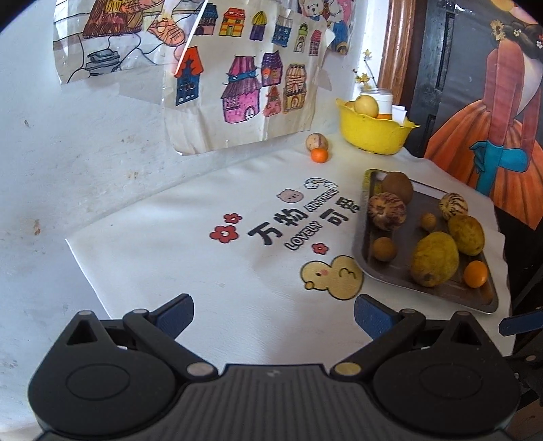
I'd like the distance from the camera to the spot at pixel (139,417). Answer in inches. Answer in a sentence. From where the picture was taken, the spot at pixel (139,417) is about 1.5 in away.
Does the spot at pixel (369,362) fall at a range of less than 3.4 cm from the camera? No
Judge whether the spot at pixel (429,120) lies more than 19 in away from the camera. Yes
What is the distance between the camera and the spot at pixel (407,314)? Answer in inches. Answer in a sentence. From the viewpoint of this photo, the spot at pixel (407,314) is 3.4 in away.
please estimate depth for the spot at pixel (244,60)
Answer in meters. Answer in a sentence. From the lens, the spot at pixel (244,60) is about 0.319 m away.
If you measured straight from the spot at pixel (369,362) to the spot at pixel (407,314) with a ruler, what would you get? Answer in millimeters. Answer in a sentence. The vector from the spot at pixel (369,362) to the spot at pixel (407,314) has a length of 37 mm.
